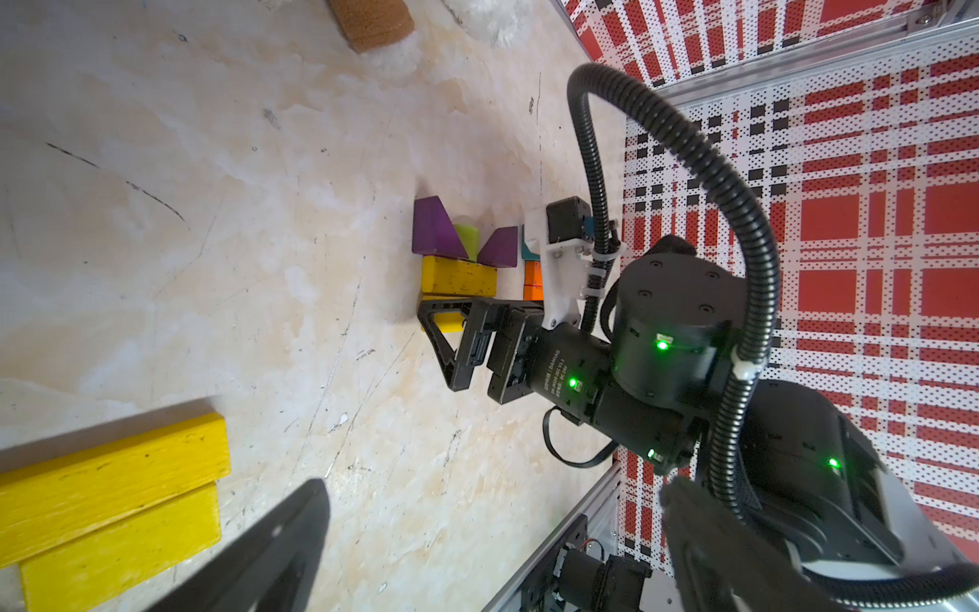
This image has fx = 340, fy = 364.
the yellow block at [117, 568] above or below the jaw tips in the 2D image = below
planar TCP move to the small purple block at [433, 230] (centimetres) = 4.8 to the left, 1.2 up
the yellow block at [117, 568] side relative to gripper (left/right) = left
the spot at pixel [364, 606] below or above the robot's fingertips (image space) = below
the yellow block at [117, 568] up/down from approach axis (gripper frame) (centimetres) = 8.0 down
